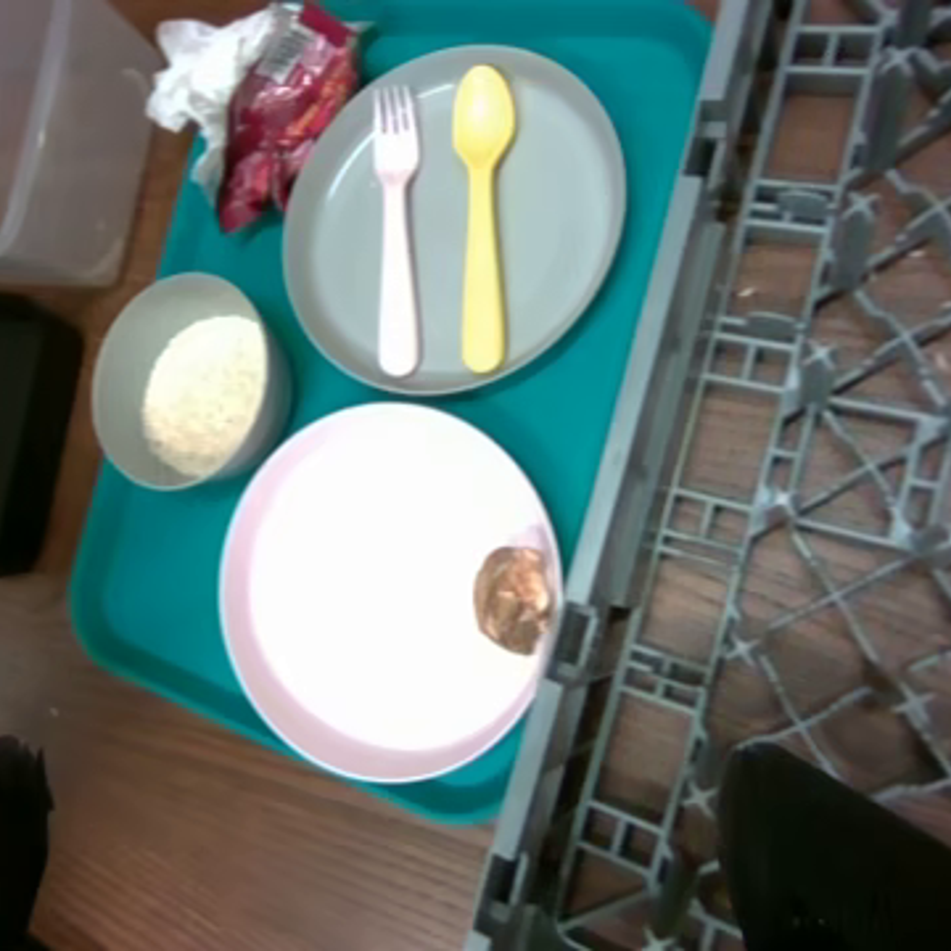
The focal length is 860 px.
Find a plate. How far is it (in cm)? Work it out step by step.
Location: (561, 167)
Endpoints: (323, 352), (585, 91)
Apparent span = √((585 - 323)² + (352 - 91)²) = 370 px
True span ≈ 18.6 cm
Depth = focal length × true span / apparent span = 860 × 18.6 / 370 = 43.2 cm
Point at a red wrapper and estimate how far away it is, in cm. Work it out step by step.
Location: (297, 88)
Endpoints: (233, 94), (314, 144)
Apparent span = √((314 - 233)² + (144 - 94)²) = 95 px
True span ≈ 4.9 cm
Depth = focal length × true span / apparent span = 860 × 4.9 / 95 = 44.4 cm
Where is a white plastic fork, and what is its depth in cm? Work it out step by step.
Location: (397, 106)
Endpoints: (396, 88), (396, 376)
Apparent span = 376 - 88 = 288 px
True span ≈ 15.8 cm
Depth = focal length × true span / apparent span = 860 × 15.8 / 288 = 47.2 cm
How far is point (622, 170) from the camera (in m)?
0.406
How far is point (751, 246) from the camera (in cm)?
38.5
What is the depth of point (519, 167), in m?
0.441
